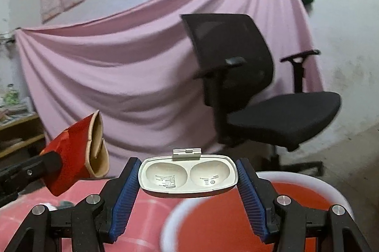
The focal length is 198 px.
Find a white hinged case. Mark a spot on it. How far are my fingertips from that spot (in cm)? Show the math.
Where the fingertips would meet: at (187, 163), depth: about 12.9 cm
White hinged case: at (187, 175), depth: about 10.8 cm
Forward = object depth - fingertip depth = 10.8 - 12.9 = -2.1 cm
Right of the fingertips: about 0.0 cm
Down from the fingertips: about 0.1 cm
Total distance = sqrt(forward^2 + right^2 + down^2) = sqrt((-2.1)^2 + 0.0^2 + 0.1^2) = 2.1 cm
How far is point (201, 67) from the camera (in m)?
0.750
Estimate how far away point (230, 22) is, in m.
0.929
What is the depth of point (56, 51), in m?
1.027
